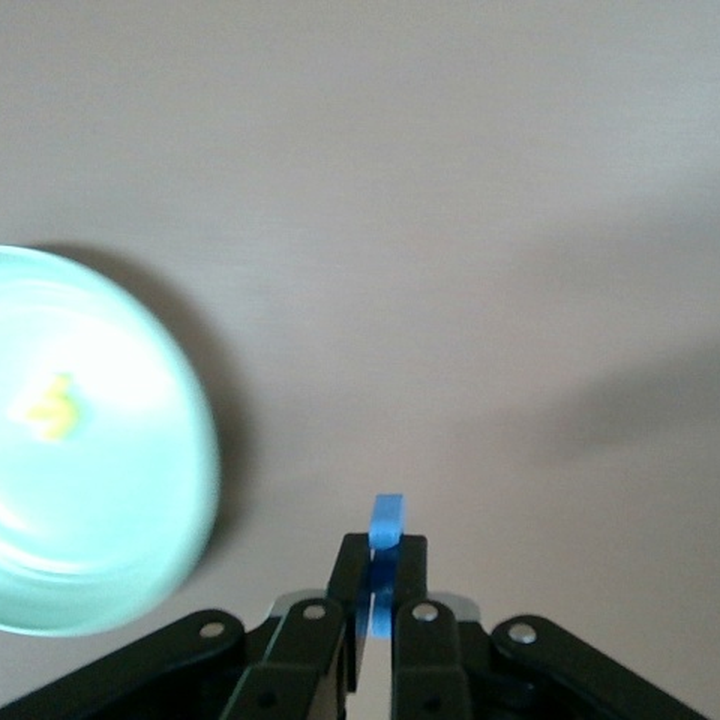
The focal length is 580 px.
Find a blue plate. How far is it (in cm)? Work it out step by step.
Location: (77, 456)
Endpoints: (76, 264), (76, 633)
Apparent span = 633 − 264 = 369 px
True span ≈ 18.8 cm
Distance = focal length × true span ÷ apparent span = 580 × 18.8 ÷ 369 = 29.6 cm
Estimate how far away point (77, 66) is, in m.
0.276
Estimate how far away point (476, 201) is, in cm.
27.0
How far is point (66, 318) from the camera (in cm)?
29.1
